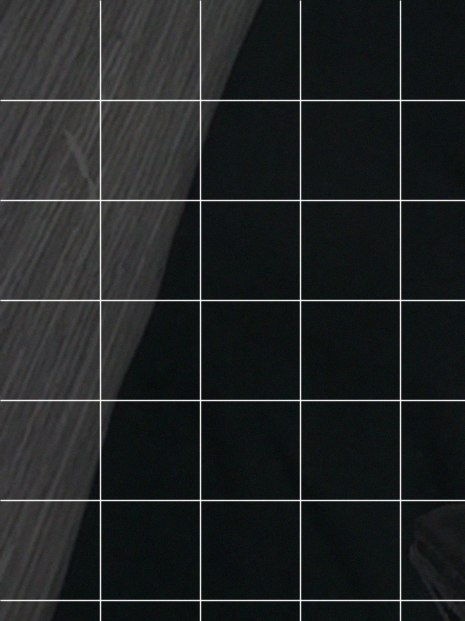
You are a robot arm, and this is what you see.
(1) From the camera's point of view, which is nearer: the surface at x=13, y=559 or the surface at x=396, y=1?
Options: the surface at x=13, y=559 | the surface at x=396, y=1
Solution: the surface at x=13, y=559
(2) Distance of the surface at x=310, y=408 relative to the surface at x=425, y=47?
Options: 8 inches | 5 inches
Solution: 5 inches
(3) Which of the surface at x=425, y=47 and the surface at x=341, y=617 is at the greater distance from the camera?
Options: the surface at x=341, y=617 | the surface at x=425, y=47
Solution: the surface at x=425, y=47
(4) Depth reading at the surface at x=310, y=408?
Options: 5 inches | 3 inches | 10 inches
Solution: 10 inches
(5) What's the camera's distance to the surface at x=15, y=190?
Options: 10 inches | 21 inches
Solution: 10 inches
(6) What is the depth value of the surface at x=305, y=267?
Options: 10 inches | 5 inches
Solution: 10 inches
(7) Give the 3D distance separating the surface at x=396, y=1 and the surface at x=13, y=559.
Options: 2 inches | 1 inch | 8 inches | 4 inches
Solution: 8 inches
